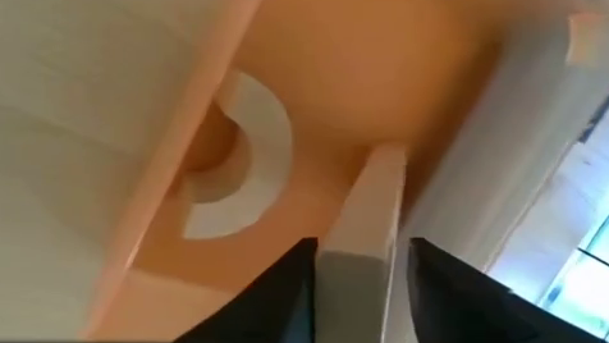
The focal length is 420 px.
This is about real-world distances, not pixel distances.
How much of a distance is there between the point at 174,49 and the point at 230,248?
0.090 m

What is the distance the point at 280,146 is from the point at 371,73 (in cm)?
5.2

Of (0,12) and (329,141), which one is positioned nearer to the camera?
(0,12)

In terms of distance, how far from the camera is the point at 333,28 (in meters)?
0.173

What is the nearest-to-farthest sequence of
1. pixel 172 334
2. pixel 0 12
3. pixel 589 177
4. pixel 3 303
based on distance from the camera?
pixel 0 12 < pixel 3 303 < pixel 172 334 < pixel 589 177

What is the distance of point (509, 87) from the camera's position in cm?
19.7

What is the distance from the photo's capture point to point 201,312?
20.0cm

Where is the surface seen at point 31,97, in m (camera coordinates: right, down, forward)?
(-0.092, -0.025, 0.144)

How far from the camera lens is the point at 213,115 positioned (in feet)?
0.552

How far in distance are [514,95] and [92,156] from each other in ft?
0.602

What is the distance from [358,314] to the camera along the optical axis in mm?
91

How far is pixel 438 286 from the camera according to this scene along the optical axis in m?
0.081

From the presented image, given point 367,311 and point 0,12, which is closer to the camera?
point 367,311

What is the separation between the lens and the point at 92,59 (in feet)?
0.480

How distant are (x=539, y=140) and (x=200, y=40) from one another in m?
0.146

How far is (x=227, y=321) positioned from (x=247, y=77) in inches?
4.64

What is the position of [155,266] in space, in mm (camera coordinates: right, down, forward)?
(-65, 42, 182)

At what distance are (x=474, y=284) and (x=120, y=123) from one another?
134mm

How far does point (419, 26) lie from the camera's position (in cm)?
18.6

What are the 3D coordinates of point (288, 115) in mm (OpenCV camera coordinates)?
(-7, -24, 179)

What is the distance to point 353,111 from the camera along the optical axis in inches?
7.48

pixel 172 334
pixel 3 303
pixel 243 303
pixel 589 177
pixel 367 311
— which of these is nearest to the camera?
pixel 243 303

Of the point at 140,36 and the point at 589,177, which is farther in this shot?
the point at 589,177
